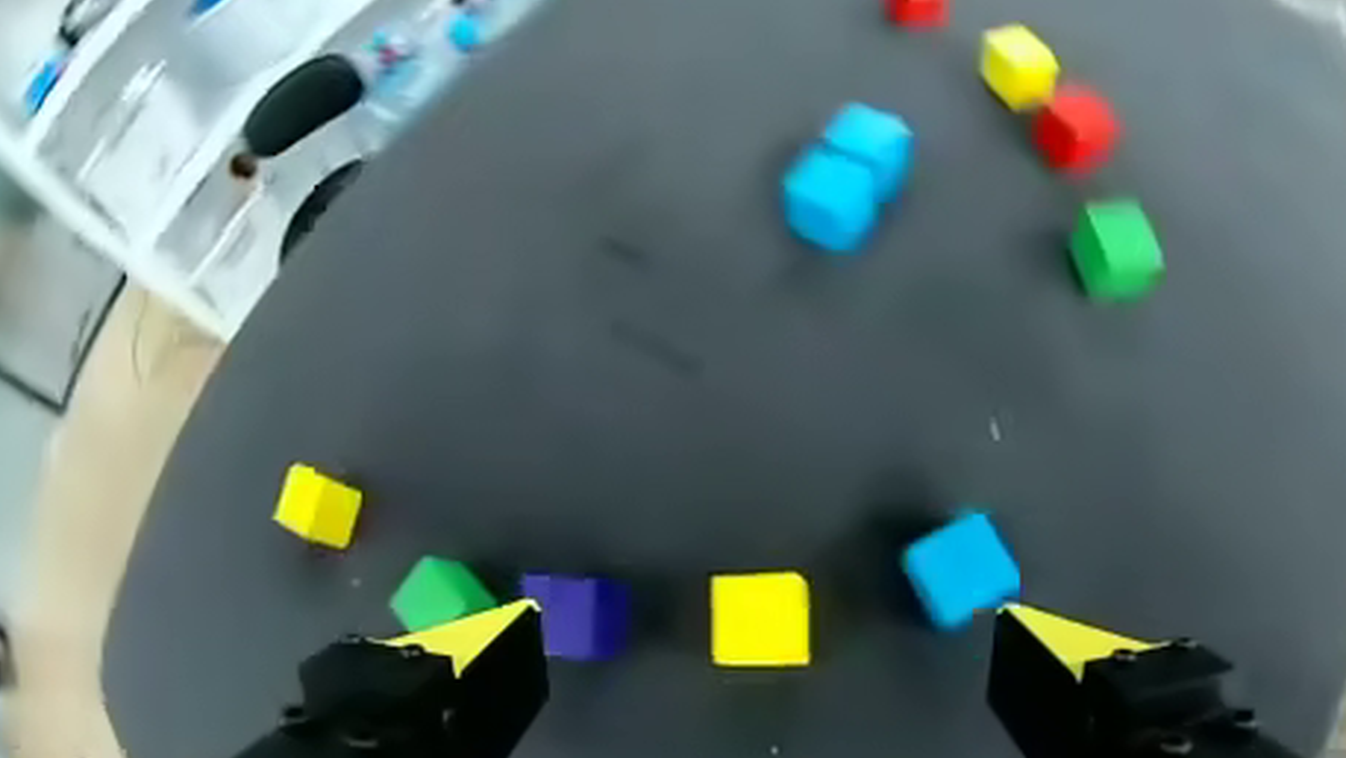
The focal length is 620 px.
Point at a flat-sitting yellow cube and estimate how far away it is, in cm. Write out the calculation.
Position in the image: (759, 615)
Endpoints: (712, 619), (809, 619)
Apparent size = 809 - 712 = 97 px
Actual size ~ 3.2 cm
Distance from the camera = focal length * actual size / apparent size = 620 * 3.2 / 97 = 20.5 cm
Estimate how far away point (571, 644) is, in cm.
19.6
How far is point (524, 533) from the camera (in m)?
0.247
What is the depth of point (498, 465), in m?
0.261
